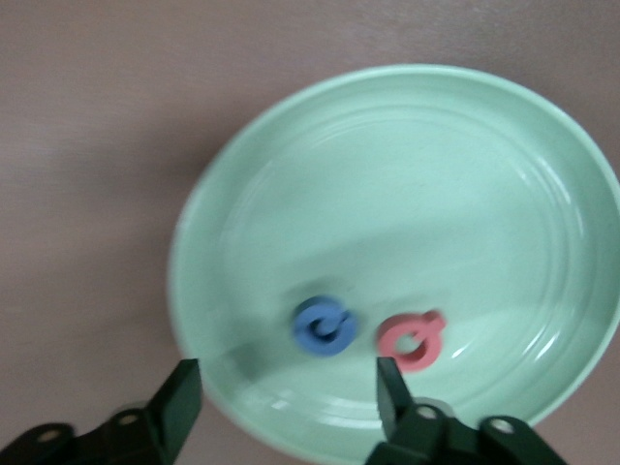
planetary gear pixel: Planetary gear not found.
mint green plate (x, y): x=465, y=174
